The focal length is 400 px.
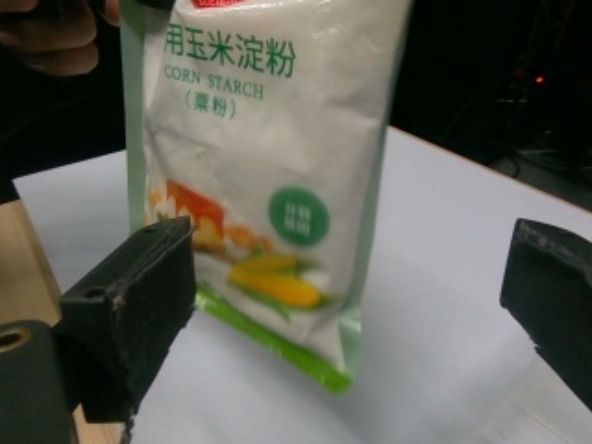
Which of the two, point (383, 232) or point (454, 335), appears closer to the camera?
point (454, 335)

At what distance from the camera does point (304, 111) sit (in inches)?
5.37

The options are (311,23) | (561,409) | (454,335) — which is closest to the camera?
(311,23)

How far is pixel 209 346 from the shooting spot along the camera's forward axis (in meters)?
0.316

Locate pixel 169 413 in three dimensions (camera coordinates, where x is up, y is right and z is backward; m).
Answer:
(-0.129, -0.085, -0.273)

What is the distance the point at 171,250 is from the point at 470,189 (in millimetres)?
482

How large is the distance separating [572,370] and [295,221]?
3.75 inches

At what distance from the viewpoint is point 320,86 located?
0.429 ft

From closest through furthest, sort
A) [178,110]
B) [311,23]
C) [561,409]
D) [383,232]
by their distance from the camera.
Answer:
[311,23], [178,110], [561,409], [383,232]

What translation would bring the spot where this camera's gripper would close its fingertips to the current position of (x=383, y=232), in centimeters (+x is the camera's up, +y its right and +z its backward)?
(-0.4, 8.2, -31.7)

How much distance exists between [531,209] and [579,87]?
2.075m

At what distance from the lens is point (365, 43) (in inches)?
4.83

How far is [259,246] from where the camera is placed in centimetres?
15.9

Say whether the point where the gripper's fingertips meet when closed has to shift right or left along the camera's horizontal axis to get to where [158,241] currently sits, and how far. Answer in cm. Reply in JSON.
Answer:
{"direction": "left", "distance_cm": 4.0}

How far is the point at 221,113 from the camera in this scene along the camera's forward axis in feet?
0.507

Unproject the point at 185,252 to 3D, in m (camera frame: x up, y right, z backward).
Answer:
(-0.007, -0.024, -0.088)

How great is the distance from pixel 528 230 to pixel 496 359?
0.851 ft

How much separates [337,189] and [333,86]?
0.111ft

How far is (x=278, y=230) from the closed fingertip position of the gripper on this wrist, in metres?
0.045

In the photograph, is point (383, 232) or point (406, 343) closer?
point (406, 343)

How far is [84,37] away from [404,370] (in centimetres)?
30.1

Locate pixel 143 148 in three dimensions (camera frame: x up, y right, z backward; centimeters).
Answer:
(3.5, -7.4, -19.7)

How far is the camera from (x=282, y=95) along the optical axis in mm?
140

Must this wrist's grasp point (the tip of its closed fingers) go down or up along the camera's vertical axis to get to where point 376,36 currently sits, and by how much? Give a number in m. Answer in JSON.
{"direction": "up", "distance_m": 0.063}

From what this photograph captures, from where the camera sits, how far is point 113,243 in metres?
0.422

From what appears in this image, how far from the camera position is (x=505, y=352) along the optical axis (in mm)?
304

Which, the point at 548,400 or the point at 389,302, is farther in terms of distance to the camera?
the point at 389,302
